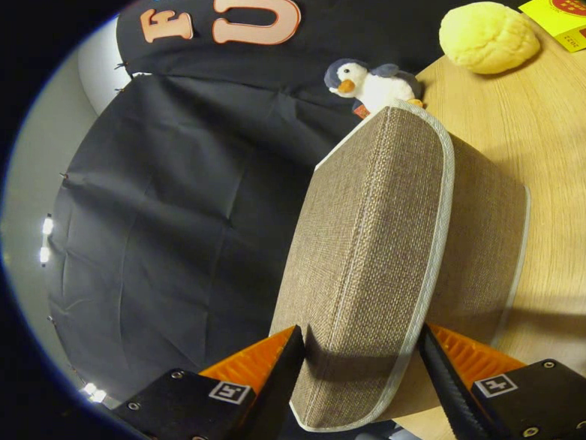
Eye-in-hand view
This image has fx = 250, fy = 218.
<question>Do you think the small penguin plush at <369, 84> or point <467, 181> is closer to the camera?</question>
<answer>Point <467, 181></answer>
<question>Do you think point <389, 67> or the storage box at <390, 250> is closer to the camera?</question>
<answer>The storage box at <390, 250></answer>
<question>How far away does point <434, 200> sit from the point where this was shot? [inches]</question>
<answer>Approx. 4.6 inches</answer>
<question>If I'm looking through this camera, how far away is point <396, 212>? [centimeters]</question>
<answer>Approx. 11.5 centimeters</answer>
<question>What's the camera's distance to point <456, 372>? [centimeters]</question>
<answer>Approx. 6.6 centimeters</answer>
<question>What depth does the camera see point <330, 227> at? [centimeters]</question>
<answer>Approx. 16.3 centimeters</answer>
